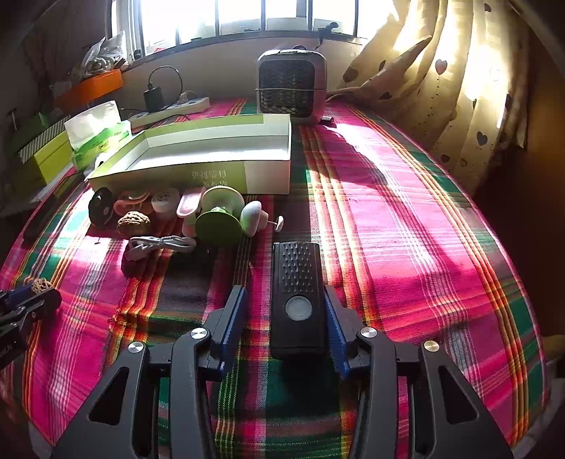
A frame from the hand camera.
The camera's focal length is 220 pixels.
Next: the spot at column 354, row 361 or the spot at column 240, row 61, which is closer to the camera? -> It's the spot at column 354, row 361.
Tell me how far into the scene the spot at column 257, row 203 sits, measured from the camera. Use metres. -> The depth is 0.150m.
Distance from camera: which is greater, the spot at column 434, row 88 or the spot at column 264, row 405? -> My answer is the spot at column 434, row 88.
If I drew a straight line from the spot at column 354, row 361 to the spot at column 240, row 61, how long would it be in metres? -> Estimated: 0.715m.
Depth estimate for the spot at column 204, row 159, please. Use metres. -> Somewhere near 0.247m.
